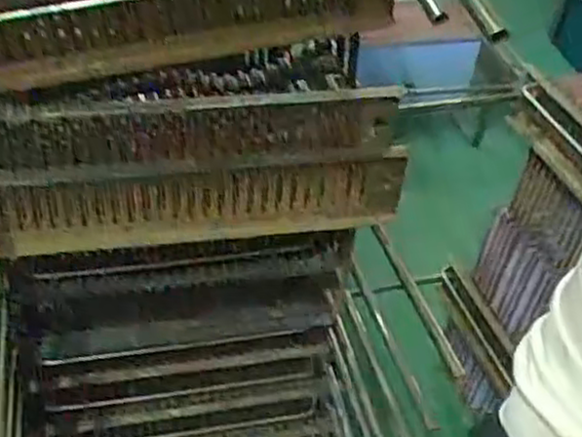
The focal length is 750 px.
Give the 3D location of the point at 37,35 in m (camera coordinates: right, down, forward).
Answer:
(-0.219, -0.158, 0.652)

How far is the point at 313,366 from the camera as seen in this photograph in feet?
3.280

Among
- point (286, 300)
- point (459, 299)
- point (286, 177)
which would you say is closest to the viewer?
point (286, 177)

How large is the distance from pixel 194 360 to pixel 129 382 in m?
0.086

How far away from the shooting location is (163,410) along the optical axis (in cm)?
95.6

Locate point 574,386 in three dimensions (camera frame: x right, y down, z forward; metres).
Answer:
(0.138, 0.082, 0.367)

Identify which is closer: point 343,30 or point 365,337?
point 343,30

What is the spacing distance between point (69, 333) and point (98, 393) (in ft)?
0.300

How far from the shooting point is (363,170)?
753 millimetres

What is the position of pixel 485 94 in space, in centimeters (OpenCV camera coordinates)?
(27.8, -17.7, 108.7)

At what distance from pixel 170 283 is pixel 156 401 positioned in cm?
16.6

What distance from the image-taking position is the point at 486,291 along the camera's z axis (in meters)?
1.277

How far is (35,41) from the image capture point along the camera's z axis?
66.0cm

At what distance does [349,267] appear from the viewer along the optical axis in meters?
0.958

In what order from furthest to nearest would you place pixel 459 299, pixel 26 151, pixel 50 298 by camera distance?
pixel 459 299, pixel 50 298, pixel 26 151

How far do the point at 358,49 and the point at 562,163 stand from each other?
45.9cm

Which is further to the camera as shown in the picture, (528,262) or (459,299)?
(459,299)

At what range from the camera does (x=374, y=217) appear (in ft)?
2.543

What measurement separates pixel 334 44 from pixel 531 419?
510mm

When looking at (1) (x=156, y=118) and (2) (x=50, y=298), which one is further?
(2) (x=50, y=298)

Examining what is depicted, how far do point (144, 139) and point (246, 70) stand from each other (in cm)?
20.1

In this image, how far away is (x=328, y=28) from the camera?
75.4cm

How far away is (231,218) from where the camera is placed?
0.768 metres
